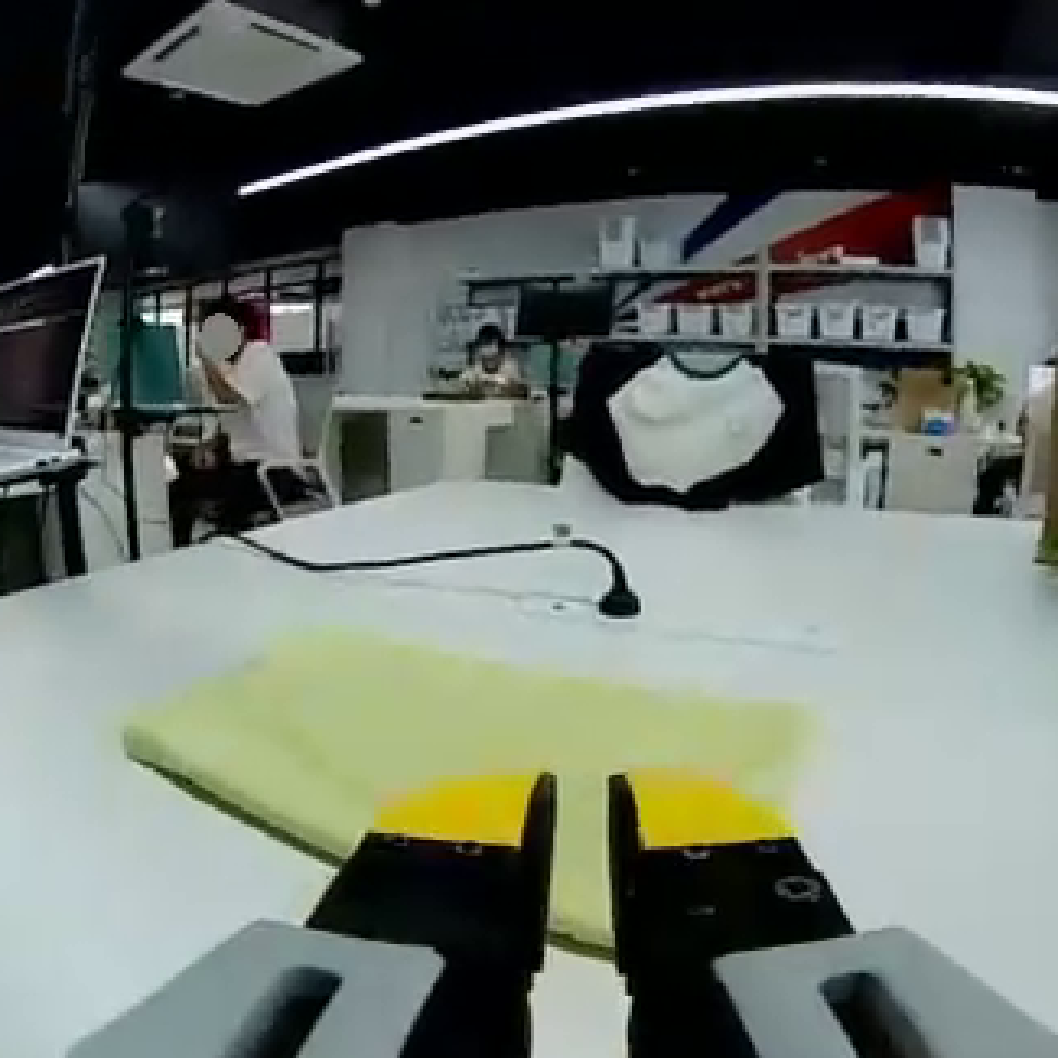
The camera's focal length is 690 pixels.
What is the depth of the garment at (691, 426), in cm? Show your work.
Physical size ~ 45.5 cm
Endpoints: (568, 424), (818, 430)
Size in pixels = sqrt((818 - 568)**2 + (430 - 424)**2) = 250 px
Depth = focal length * physical size / size in pixels = 690 * 45.5 / 250 = 125.6 cm
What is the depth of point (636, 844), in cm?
8.2
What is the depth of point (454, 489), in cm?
118.5
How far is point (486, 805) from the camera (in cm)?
9.3
